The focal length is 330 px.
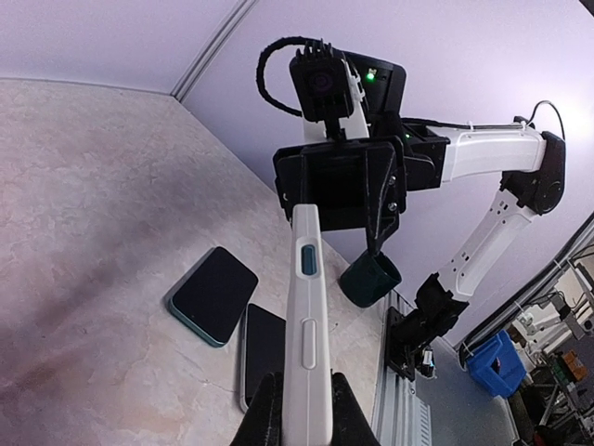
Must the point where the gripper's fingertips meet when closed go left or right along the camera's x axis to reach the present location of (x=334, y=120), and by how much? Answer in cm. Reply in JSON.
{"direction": "right", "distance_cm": 2.5}

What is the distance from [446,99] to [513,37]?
0.244 meters

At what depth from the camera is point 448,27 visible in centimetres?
60.4

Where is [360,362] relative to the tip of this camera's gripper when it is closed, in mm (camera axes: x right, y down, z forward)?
(92, 155, 357)

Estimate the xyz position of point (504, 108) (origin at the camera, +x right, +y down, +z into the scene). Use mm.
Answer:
(470, -262, 612)

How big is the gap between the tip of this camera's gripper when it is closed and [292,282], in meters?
0.034

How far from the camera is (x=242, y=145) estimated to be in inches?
31.84

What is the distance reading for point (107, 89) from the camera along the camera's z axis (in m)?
0.527

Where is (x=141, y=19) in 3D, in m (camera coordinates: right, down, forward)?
(-0.307, -0.399, 0.507)

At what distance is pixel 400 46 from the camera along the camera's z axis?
0.649m

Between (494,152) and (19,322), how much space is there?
1.642 feet

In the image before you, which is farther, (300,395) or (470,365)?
(470,365)

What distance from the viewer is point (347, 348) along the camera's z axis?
1.505ft

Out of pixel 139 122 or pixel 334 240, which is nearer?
pixel 139 122

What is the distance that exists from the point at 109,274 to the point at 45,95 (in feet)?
1.107

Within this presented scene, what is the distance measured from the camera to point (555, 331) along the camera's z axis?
99.8cm

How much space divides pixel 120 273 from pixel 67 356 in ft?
0.353

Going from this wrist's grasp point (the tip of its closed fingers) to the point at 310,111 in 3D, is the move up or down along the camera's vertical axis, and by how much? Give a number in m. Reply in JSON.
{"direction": "up", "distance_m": 0.127}

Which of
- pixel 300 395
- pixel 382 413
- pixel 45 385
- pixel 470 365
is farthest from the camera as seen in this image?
pixel 470 365

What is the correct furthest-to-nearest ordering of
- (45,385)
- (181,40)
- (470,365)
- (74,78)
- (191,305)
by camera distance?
(470,365) → (181,40) → (74,78) → (191,305) → (45,385)

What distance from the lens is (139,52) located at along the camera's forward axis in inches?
22.70

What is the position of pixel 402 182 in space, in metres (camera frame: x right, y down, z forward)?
(0.082, -0.032, 0.247)

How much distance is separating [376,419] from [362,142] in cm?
34.6

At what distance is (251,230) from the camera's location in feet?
1.730

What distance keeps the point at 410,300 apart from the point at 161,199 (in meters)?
0.636

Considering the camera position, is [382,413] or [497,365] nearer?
[382,413]

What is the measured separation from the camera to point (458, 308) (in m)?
0.502
